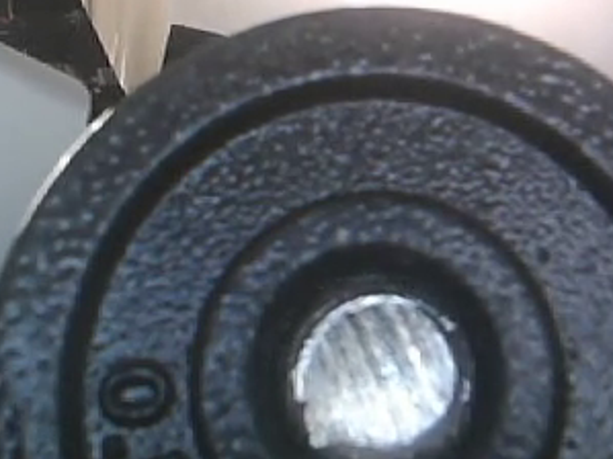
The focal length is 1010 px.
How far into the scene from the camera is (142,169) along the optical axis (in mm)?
94

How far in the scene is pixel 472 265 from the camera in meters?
0.092

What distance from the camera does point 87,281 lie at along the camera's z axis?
0.303 ft

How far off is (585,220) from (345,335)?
25mm

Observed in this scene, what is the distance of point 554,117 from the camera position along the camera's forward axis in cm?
9.5

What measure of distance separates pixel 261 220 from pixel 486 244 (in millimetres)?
21

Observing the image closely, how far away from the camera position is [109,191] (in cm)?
9.4

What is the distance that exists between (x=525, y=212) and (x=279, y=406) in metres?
0.028

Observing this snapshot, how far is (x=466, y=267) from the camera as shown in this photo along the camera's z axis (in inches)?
3.64

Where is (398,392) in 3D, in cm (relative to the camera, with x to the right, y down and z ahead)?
(0.8, 1.4, 9.2)

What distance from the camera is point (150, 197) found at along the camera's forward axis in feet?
0.308

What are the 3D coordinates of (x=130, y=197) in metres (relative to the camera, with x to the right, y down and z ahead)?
(-0.016, -0.003, 0.094)

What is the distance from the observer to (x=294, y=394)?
0.312 feet

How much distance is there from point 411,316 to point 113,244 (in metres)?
0.028

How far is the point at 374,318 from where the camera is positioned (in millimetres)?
94

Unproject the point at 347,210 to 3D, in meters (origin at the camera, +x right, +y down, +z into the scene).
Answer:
(0.004, -0.002, 0.093)
